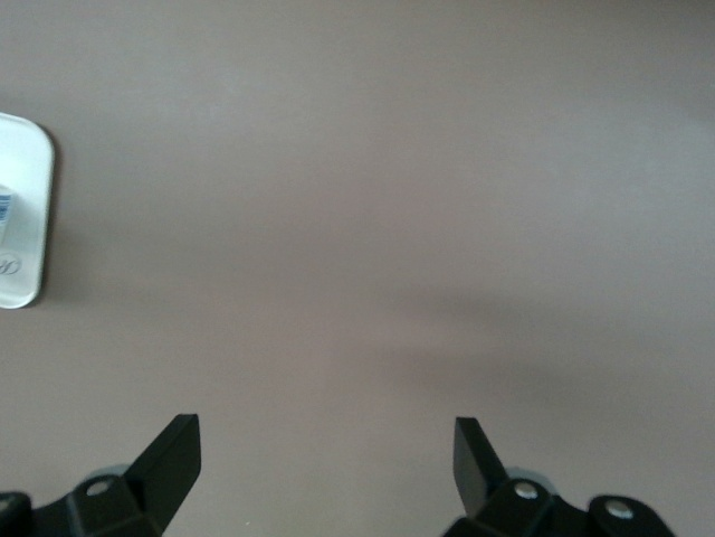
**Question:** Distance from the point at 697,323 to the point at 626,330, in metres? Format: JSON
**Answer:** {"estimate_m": 0.089}

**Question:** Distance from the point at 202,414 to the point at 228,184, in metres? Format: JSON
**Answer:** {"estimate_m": 0.292}

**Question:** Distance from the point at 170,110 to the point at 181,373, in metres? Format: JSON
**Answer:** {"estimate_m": 0.312}

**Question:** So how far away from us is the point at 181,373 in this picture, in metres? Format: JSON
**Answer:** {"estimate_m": 0.537}

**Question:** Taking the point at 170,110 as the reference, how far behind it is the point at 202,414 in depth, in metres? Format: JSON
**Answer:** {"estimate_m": 0.076}

